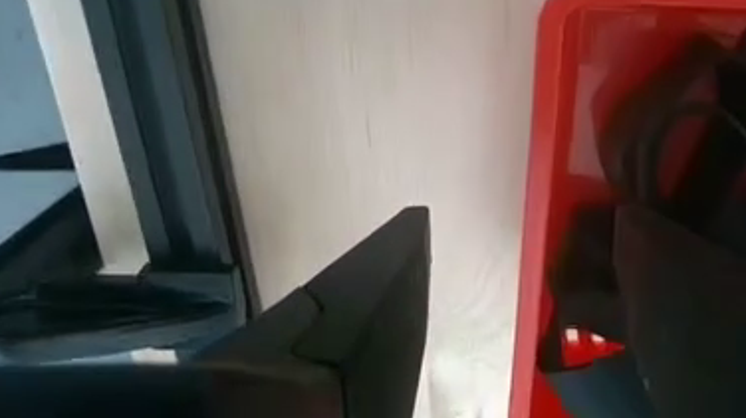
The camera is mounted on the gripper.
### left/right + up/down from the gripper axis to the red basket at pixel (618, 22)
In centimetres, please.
2.7 cm to the right; 2.2 cm up.

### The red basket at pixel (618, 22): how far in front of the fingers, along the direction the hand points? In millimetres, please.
67 mm.

